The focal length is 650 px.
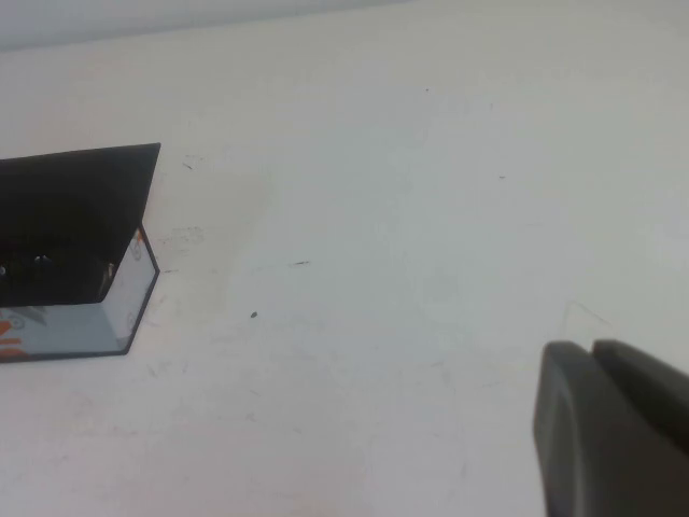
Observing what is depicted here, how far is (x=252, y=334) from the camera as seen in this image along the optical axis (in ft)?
1.086

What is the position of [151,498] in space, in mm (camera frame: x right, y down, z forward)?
(-75, 95, 265)

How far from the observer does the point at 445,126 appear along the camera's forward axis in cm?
47.4

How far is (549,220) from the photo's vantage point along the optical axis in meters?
0.376

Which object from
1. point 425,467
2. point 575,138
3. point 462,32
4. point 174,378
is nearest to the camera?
point 425,467

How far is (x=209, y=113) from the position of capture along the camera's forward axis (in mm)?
530

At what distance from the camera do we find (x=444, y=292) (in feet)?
1.111

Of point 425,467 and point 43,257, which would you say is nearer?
point 425,467

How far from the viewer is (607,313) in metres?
0.315

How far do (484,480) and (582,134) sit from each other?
0.921 feet

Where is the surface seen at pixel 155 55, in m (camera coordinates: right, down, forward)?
(-0.177, -0.207, 0.641)

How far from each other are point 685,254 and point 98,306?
30.0 centimetres

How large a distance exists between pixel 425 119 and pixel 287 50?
7.73 inches

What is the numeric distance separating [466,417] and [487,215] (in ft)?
0.484

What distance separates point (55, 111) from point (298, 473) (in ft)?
1.422

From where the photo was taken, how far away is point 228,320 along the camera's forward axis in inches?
13.44

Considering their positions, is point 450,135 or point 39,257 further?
point 450,135

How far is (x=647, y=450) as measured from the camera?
0.257 ft

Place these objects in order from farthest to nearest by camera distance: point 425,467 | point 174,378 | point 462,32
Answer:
point 462,32 > point 174,378 > point 425,467

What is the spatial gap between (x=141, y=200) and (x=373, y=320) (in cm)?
14.3

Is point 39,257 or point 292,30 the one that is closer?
point 39,257

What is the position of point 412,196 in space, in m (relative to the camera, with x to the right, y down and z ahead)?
(0.049, -0.044, 0.410)

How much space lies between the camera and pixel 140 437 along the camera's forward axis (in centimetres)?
29.0
